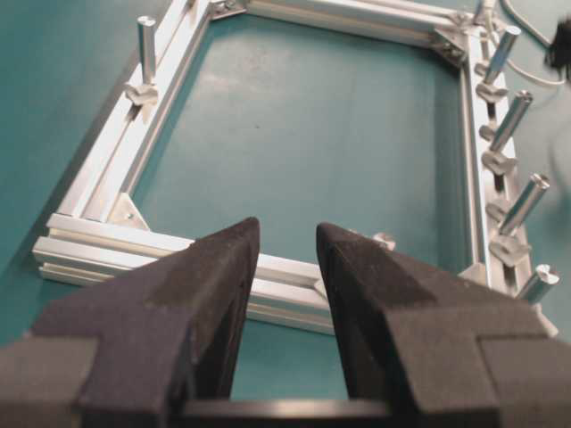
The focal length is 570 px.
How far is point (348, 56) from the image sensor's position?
541 millimetres

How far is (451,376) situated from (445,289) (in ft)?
0.074

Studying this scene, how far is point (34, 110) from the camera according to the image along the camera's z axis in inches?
17.59

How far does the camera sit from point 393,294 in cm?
8.7

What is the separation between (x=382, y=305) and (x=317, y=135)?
0.392 m

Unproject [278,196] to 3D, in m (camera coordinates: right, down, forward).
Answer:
(0.002, -0.010, 0.420)

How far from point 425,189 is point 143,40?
0.239m

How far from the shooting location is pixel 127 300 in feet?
0.274

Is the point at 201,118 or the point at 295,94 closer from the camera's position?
the point at 201,118

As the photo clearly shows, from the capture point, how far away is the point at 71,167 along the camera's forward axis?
0.415 metres

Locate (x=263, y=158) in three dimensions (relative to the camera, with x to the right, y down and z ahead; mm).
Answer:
(-9, -41, 443)

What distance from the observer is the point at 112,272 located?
0.339 meters

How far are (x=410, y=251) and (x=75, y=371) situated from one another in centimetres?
35.5

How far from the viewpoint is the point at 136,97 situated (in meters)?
0.422

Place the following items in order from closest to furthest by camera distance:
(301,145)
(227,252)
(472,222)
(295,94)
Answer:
(227,252) → (472,222) → (301,145) → (295,94)

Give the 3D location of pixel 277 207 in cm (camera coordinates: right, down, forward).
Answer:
(0.2, -0.2, 41.3)

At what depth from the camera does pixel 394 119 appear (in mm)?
491

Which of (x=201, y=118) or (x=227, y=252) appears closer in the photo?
(x=227, y=252)

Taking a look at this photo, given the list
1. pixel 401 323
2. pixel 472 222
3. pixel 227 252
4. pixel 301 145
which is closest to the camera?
pixel 401 323

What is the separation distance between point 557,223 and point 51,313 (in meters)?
0.435

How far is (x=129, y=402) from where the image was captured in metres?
0.063

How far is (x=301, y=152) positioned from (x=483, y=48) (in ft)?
0.720

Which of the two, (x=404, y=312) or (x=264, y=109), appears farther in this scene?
(x=264, y=109)
